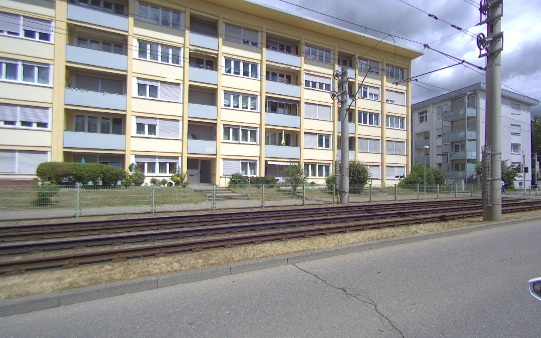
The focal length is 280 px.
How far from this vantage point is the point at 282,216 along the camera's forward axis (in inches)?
421

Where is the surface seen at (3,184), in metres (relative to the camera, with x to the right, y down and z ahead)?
(-15.27, 0.74, 15.73)

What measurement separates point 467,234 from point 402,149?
2586cm

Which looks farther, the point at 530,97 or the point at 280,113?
the point at 530,97

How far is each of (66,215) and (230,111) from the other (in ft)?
47.2

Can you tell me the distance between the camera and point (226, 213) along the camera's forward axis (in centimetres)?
1123

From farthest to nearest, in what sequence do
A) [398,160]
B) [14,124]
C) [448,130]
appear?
[448,130], [398,160], [14,124]

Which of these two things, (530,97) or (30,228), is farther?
(530,97)

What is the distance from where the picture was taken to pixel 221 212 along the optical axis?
11.3 m

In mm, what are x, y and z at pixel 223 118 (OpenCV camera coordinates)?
(-3896, -3991, 22005)

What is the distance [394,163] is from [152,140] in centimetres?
2414

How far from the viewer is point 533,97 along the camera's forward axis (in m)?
41.1

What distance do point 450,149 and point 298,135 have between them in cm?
2746

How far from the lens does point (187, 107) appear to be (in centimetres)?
2061

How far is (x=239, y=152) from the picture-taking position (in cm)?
2253

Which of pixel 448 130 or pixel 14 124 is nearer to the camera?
pixel 14 124

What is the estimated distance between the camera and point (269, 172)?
24.7m

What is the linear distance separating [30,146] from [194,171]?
33.1 ft

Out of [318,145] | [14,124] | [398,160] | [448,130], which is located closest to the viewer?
[14,124]

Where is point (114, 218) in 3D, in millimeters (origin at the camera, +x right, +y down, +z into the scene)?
(-5282, 1520, 9279)

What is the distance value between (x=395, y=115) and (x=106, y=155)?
2809 centimetres

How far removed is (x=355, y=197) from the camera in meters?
19.0

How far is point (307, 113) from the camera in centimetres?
2555
